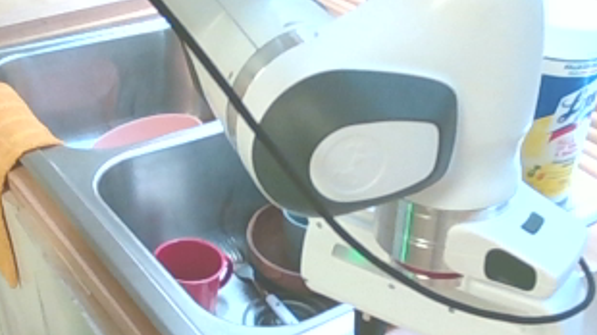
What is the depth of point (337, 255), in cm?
54.6
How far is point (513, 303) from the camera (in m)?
0.46
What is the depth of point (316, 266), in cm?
56.3
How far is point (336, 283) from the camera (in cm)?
55.8
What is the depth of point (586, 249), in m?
0.46
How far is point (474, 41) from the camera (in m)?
0.38
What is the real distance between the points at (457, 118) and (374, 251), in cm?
14.6
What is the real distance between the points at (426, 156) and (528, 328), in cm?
14.8
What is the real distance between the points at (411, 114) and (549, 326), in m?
0.17
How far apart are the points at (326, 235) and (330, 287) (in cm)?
4.5
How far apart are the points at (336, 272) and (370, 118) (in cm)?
20.2
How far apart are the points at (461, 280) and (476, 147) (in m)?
0.10
